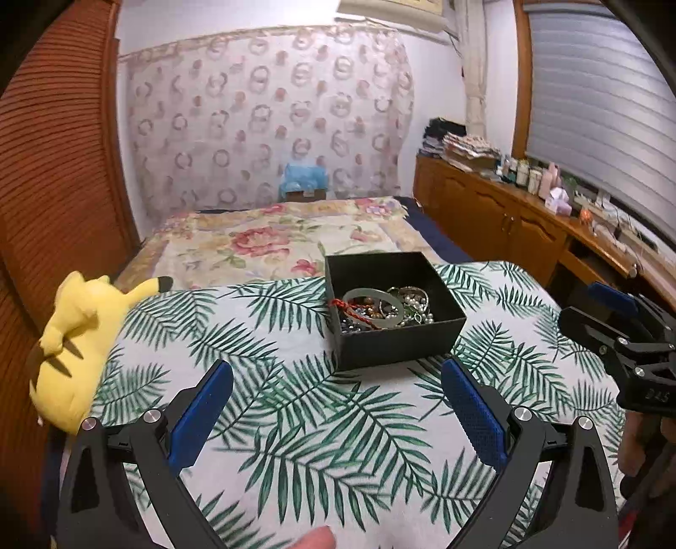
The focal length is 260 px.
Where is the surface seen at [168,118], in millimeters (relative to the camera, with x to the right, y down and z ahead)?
(-1283, -1285, 1344)

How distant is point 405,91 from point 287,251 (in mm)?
1759

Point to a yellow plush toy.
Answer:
(80,342)

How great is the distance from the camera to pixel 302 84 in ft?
4.910

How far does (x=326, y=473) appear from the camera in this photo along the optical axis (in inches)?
6.72

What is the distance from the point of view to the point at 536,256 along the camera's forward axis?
1.054m

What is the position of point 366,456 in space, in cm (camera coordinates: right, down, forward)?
(2.4, 14.1, 18.3)

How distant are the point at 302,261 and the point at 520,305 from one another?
2.446 feet

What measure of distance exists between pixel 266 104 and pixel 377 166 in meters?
1.036

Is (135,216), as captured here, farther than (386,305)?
Yes

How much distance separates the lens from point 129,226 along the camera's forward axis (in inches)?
37.79

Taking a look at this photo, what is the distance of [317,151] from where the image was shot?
6.094 feet

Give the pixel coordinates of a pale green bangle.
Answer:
(374, 306)

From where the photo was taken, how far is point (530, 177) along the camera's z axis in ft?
4.008

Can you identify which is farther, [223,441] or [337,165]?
[337,165]

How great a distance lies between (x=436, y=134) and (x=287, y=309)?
6.895 ft

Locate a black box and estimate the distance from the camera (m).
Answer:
(395, 312), 0.288 m

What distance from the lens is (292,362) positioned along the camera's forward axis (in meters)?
0.259

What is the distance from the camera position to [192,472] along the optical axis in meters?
0.154

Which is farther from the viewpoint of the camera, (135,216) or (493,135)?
(135,216)
